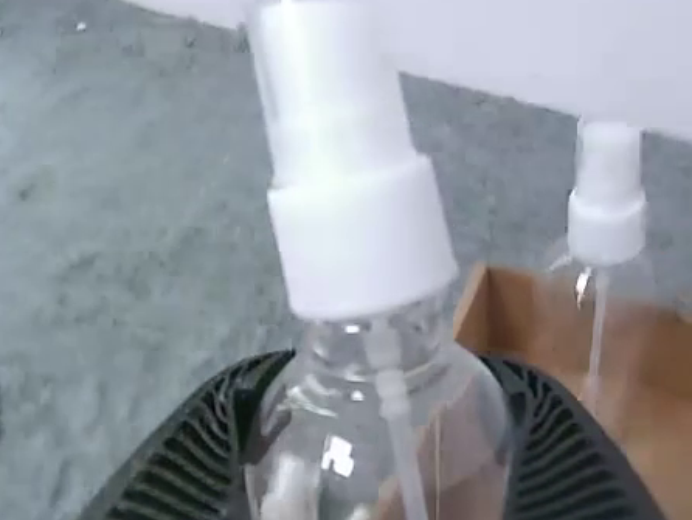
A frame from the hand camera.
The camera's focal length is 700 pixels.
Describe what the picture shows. A gripper with black ribbed fingers holds a clear spray bottle with a white top, while a similar bottle is in or near an open brown box on a mottled grey-green surface.
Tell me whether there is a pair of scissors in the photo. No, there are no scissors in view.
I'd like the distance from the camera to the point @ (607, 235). 256 millimeters
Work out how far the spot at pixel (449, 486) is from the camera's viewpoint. 100 millimeters
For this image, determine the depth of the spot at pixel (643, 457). 352 millimeters
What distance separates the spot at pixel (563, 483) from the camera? 92 millimeters
